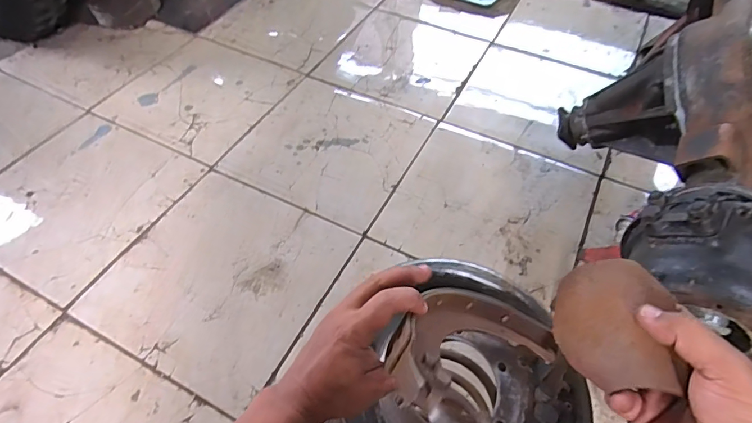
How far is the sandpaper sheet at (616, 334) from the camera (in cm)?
30.6
